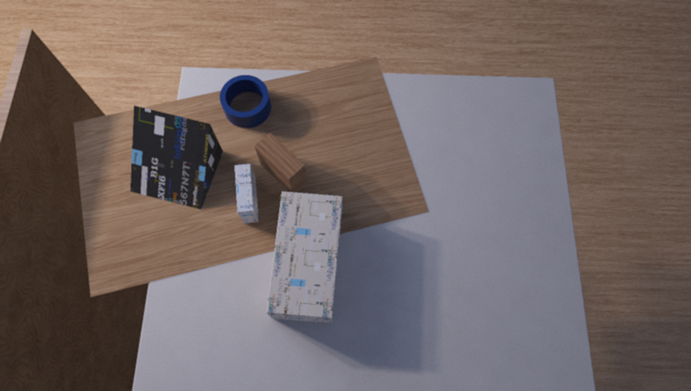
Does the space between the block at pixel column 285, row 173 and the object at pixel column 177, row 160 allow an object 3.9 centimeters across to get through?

Yes

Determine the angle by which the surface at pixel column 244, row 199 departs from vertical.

About 90°

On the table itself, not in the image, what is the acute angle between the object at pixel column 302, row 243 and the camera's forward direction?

About 2°

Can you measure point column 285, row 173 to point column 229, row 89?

About 24.8 centimeters

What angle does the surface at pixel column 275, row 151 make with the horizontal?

About 0°

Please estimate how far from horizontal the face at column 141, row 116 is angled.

About 42°

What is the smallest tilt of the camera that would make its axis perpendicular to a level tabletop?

About 20°

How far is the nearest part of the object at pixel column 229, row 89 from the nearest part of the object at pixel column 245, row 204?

About 11.2 centimeters

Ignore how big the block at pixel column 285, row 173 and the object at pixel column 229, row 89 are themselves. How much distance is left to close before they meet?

About 7.1 centimeters

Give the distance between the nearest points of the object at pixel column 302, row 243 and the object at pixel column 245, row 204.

About 4.9 centimeters

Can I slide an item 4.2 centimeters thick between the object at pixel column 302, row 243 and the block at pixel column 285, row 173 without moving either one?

No

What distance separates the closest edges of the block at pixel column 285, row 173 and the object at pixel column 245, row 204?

About 2.6 centimeters

